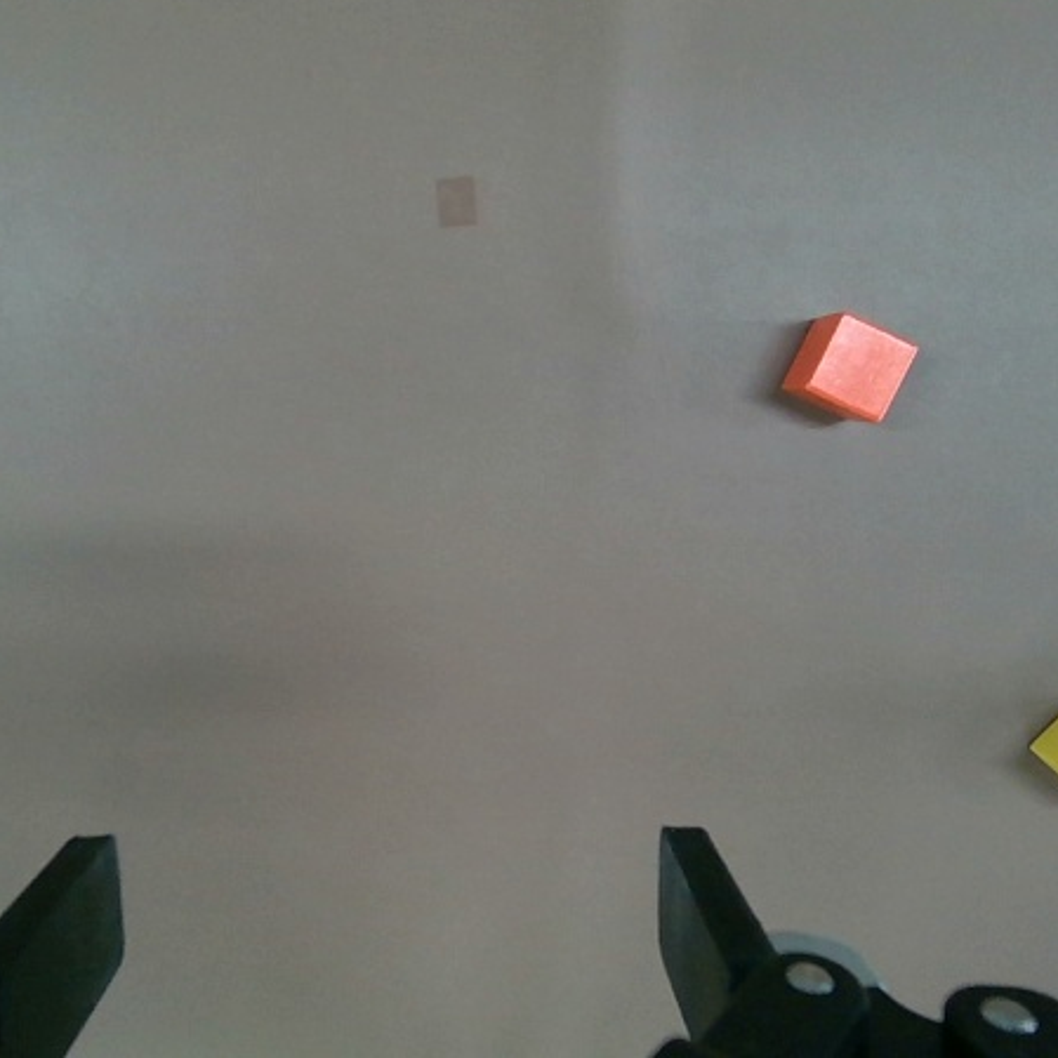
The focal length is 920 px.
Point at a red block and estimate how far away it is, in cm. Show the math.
Position in the image: (851, 364)
Endpoints: (802, 344), (897, 391)
Apparent span = √((897 − 802)² + (391 − 344)²) = 106 px
Actual span ≈ 6.0 cm
Depth = focal length × actual span ÷ apparent span = 920 × 6.0 ÷ 106 = 52.1 cm
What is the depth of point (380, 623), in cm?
60.0
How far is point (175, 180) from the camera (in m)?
0.57
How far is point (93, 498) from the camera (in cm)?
59.7
